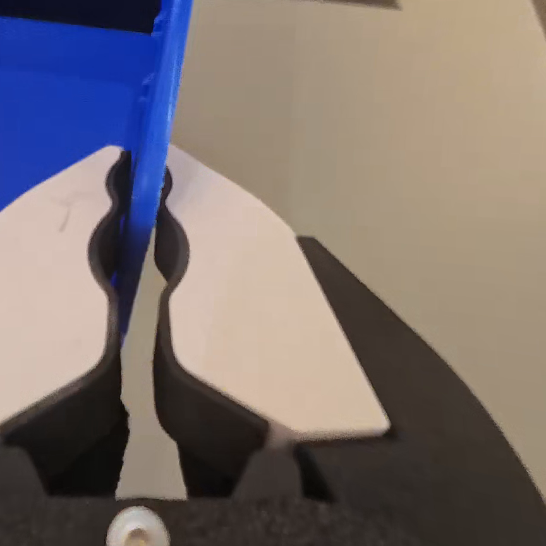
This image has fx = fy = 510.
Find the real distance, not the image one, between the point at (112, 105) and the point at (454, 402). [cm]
They're about 17.5cm apart.

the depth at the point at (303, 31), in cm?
That's 46.7cm.

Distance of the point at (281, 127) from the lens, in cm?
It's 41.7cm away.

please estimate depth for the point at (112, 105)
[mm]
Its depth is about 200mm.

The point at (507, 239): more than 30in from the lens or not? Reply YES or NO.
NO.

